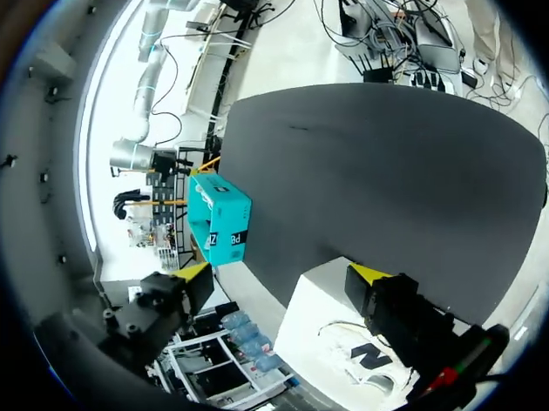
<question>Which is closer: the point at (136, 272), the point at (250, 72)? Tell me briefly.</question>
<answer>The point at (250, 72).</answer>
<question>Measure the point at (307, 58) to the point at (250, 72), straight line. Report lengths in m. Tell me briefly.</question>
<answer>Roughly 1.18 m in a straight line.</answer>
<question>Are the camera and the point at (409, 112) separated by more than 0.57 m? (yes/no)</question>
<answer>No.</answer>
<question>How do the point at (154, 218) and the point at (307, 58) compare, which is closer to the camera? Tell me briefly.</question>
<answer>The point at (307, 58), I think.</answer>
